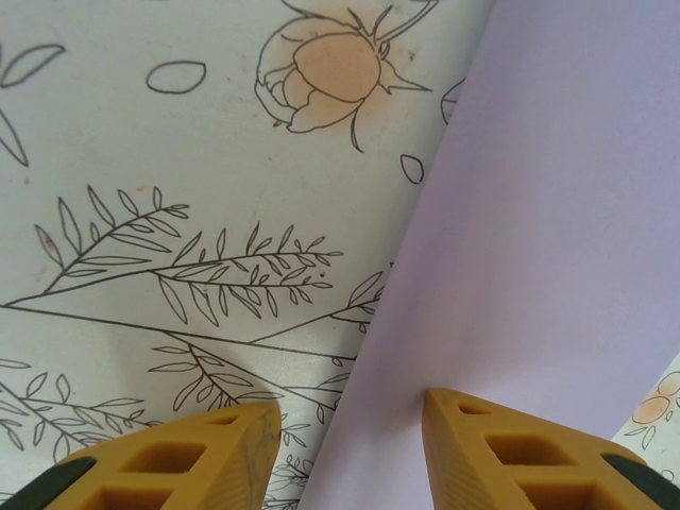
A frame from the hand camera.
For this image, determine the depth of the surface at (x=631, y=397). Measure in inches.
5

Check whether the distance from the camera to the surface at (x=301, y=338) is below 6.2 inches. Yes or no?
yes

From the camera, how far is the surface at (x=644, y=415)? Measure in inches.
5

the surface at (x=255, y=492) further than 2.3 inches from cam
Yes or no?
yes

Determine whether the surface at (x=648, y=418) is located at a distance greater than 11 inches from the camera. Yes or no?
no

What distance separates the surface at (x=374, y=235) from the camera? Measure in inches.
3

Measure the straight-line distance from the surface at (x=644, y=415) to the surface at (x=374, y=235). Measure in inches.
4

how far away is the surface at (x=61, y=176) from the surface at (x=301, y=338)
Measure in inches.
2

